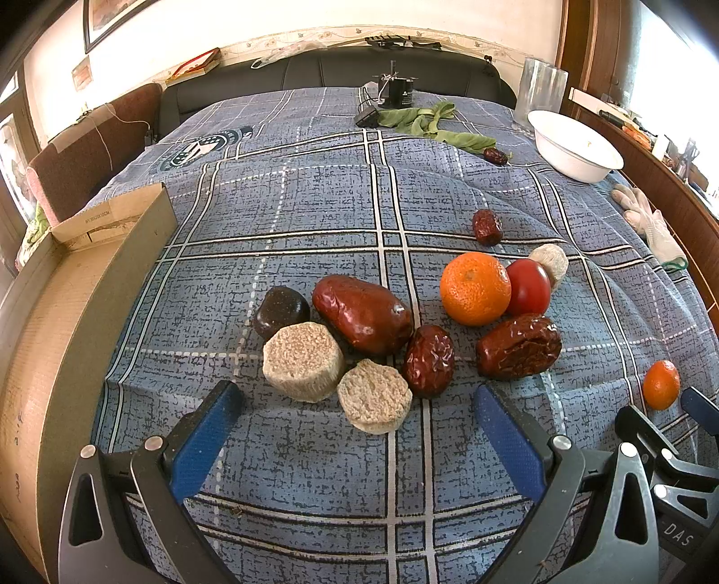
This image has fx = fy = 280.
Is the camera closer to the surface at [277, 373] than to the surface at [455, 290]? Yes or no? Yes.
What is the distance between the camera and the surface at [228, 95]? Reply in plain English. Close to 936 mm.
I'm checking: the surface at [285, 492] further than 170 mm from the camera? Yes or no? No.
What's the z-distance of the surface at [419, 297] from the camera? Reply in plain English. About 141 mm from the camera.
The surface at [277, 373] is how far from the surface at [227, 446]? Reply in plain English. approx 43 mm
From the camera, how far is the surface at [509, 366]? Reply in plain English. 102 mm or so.
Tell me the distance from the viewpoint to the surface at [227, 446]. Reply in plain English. I'd say 95 mm.
